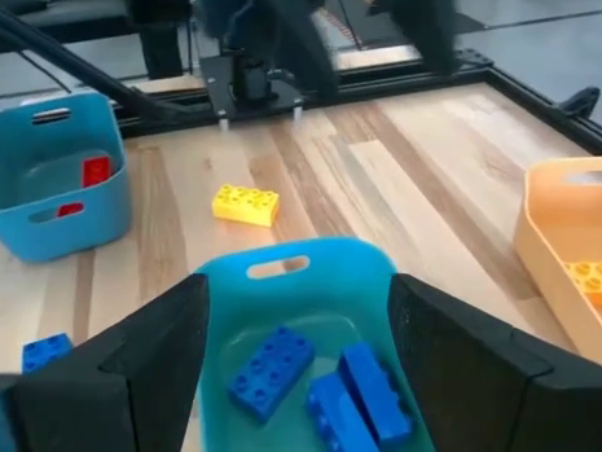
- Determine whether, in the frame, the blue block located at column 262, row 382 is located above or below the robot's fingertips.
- In the frame, the blue block located at column 262, row 382 is below the robot's fingertips.
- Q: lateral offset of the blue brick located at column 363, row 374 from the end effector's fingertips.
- Maybe 5.7 cm right.
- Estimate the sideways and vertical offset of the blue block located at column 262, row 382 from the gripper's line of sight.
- 1.0 cm left and 14.7 cm down to line up with the blue block located at column 262, row 382.
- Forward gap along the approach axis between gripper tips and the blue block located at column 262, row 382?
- The blue block located at column 262, row 382: 13.4 cm.
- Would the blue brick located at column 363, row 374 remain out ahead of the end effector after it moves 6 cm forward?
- yes
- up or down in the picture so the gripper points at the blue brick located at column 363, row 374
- Move the hand down.
